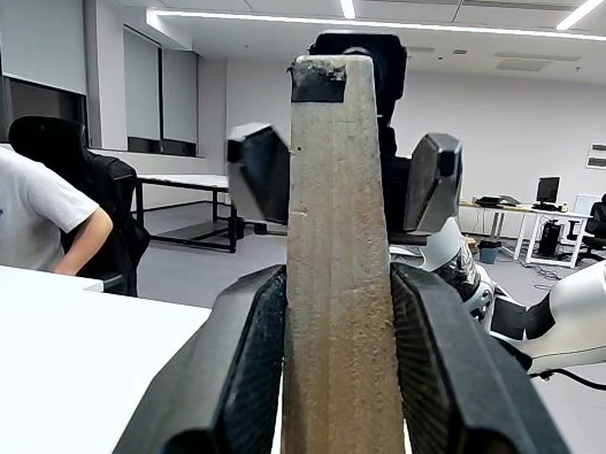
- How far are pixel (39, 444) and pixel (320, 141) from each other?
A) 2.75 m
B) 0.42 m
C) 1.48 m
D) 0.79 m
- B) 0.42 m
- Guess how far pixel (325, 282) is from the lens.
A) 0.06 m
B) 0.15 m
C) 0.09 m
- C) 0.09 m
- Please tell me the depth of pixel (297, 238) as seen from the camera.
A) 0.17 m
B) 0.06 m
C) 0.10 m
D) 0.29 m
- C) 0.10 m
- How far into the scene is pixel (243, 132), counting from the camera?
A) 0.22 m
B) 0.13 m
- B) 0.13 m
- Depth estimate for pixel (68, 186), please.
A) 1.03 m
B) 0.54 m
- A) 1.03 m
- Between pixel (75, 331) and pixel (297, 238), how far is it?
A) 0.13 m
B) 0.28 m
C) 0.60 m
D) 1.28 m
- C) 0.60 m
